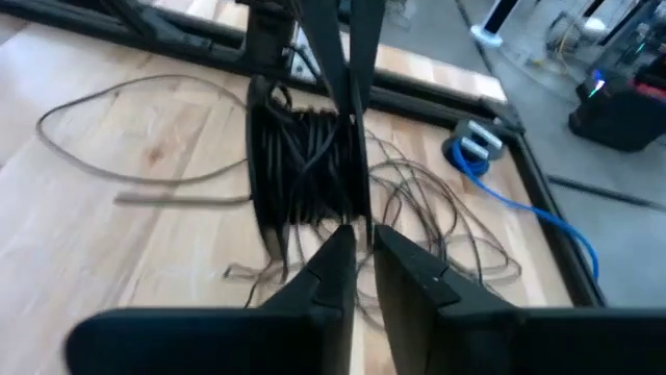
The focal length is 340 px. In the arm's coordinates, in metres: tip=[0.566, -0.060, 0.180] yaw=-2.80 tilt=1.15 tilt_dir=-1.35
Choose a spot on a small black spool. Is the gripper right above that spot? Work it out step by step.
Small black spool: at (274, 197)
Where the gripper would land: below the image
Gap right in the image ≈ -0.030 m
Gap up in the image ≈ 0.016 m
Image right, in the arm's axes = (cos(yaw), sin(yaw)) = (cos(-2.80), sin(-2.80)) = (-0.942, -0.335)
Image up, in the arm's axes = (-sin(yaw), cos(yaw)) = (0.335, -0.942)
Move = gap right × image right + gap up × image up = -0.030 × (-0.942, -0.335) + 0.016 × (0.335, -0.942) = (0.034, -0.005) m
New position = tip + move = (0.566, -0.060) + (0.034, -0.005) = (0.600, -0.065) m
Distance to move = √(0.034² + (-0.005)²) = 0.034 m
Lined up (within 0.02 m)? 0.034 ≥ 0.02, so no
